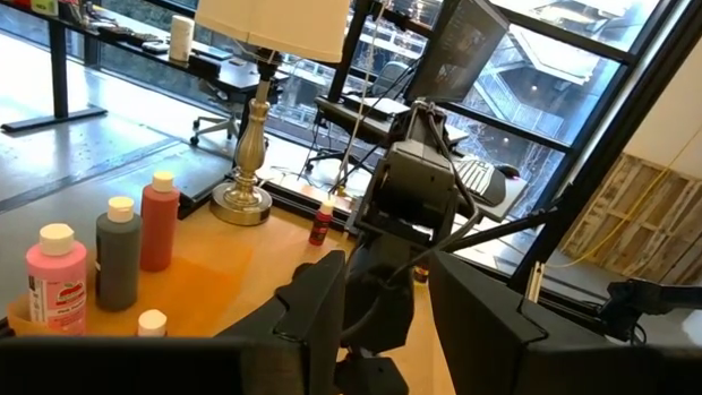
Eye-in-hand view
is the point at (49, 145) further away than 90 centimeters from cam yes
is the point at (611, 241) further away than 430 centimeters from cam no
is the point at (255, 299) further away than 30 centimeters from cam yes
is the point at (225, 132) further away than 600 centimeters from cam no
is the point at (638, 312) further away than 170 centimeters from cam no
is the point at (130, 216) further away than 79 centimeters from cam no
